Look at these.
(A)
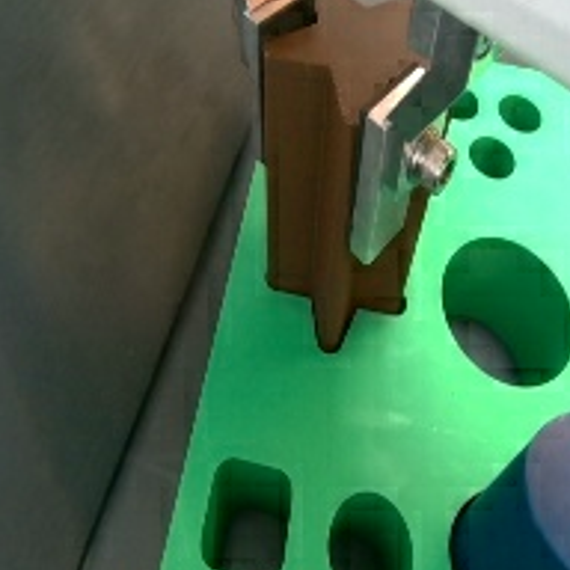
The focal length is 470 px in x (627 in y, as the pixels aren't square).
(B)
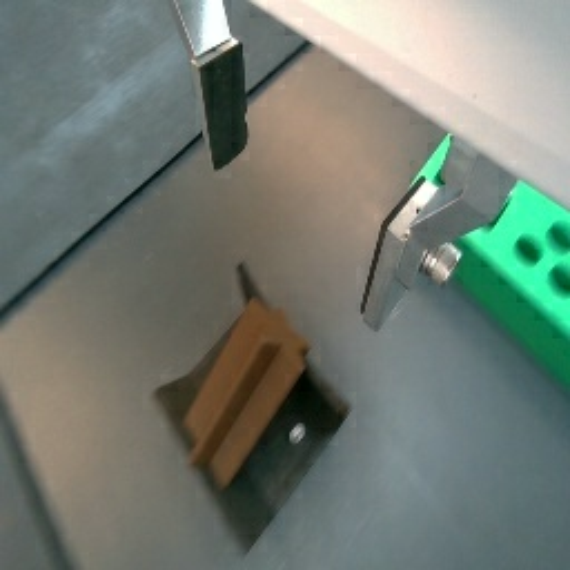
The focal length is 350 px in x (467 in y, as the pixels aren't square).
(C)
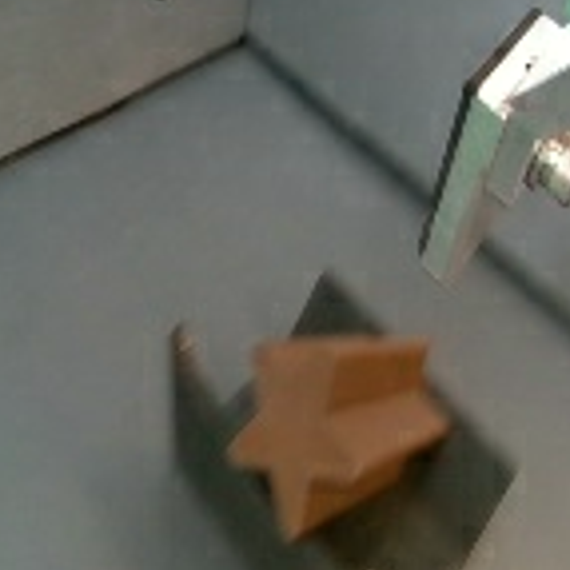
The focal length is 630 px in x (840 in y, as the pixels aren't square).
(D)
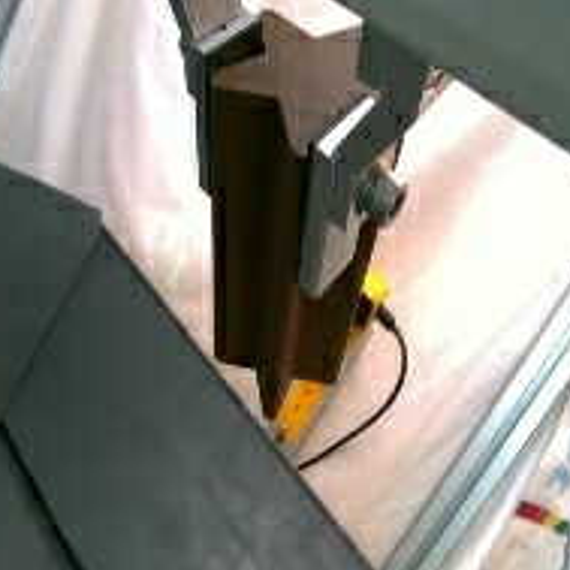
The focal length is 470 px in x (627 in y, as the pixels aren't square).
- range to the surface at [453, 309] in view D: 54.5 cm
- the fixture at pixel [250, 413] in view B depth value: 24.9 cm
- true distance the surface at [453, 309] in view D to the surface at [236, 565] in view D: 31.3 cm
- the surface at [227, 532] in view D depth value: 44.7 cm
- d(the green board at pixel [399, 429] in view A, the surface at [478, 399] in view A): 2.9 cm
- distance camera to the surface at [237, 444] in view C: 24.2 cm
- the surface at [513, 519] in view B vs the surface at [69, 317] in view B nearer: the surface at [513, 519] in view B
